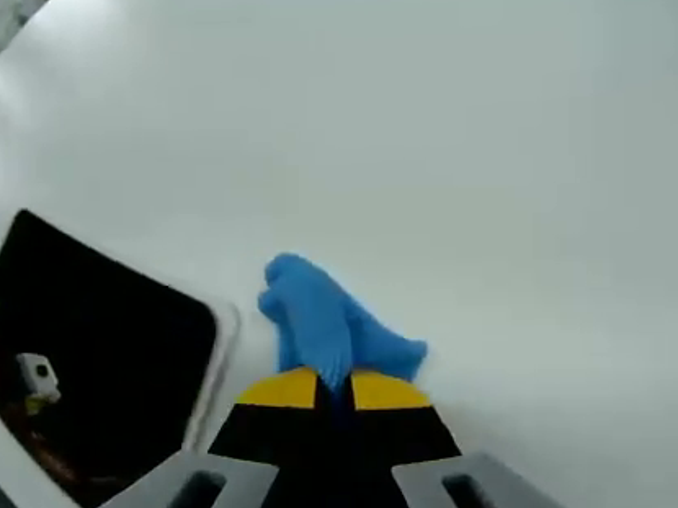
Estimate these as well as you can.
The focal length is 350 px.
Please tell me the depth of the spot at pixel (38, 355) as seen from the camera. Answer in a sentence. The depth of the spot at pixel (38, 355) is 14.3 centimeters.
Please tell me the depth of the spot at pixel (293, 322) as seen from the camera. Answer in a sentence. The depth of the spot at pixel (293, 322) is 11.7 centimeters.
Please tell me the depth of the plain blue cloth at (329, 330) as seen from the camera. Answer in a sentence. The depth of the plain blue cloth at (329, 330) is 11.4 centimeters.
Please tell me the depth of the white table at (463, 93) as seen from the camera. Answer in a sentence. The depth of the white table at (463, 93) is 19.2 centimeters.
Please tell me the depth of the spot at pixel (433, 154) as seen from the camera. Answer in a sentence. The depth of the spot at pixel (433, 154) is 17.8 centimeters.
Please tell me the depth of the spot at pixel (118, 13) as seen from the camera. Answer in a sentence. The depth of the spot at pixel (118, 13) is 27.3 centimeters.
